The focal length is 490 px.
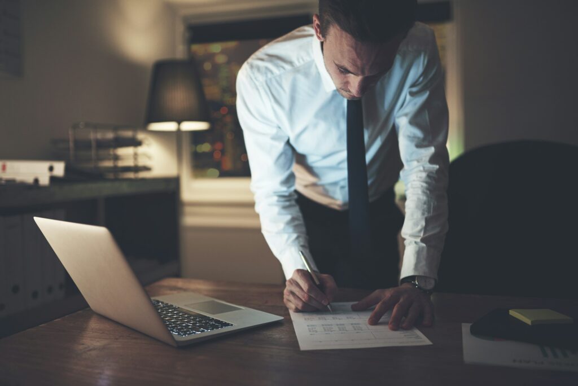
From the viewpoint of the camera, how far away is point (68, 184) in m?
1.85

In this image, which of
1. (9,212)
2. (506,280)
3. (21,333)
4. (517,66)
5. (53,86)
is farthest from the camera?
(517,66)

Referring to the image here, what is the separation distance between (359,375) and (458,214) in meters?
1.06

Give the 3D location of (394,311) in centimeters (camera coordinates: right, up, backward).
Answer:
(19, -21, -88)

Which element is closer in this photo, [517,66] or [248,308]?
[248,308]

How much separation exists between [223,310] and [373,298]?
298mm

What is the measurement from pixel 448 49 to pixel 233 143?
5.15ft

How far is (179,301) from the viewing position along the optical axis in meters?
1.02

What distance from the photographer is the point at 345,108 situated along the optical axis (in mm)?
1386

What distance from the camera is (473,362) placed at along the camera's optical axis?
69 cm

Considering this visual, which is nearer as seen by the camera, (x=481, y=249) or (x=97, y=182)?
(x=481, y=249)

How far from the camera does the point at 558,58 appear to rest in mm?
2752

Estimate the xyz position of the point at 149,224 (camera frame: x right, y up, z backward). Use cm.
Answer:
(-80, -18, -279)

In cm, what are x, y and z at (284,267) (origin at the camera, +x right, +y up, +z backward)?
(-1, -20, -129)

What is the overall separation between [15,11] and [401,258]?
2.08 meters

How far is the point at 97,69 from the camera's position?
274 cm

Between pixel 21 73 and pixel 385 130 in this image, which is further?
pixel 21 73

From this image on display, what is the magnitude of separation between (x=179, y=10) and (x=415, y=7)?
9.29 feet

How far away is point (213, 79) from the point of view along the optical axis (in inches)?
139

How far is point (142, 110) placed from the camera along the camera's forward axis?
10.5ft

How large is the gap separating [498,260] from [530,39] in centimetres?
177

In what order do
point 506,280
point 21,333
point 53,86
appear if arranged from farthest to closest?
1. point 53,86
2. point 506,280
3. point 21,333

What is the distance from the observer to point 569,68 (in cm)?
274
